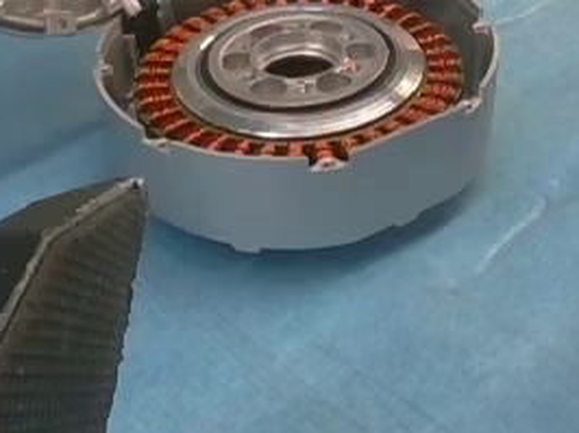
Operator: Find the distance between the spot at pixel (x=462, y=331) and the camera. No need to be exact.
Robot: 173 mm
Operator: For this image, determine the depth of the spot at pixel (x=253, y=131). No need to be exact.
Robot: 183 mm
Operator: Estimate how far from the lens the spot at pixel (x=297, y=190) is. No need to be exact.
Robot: 170 mm
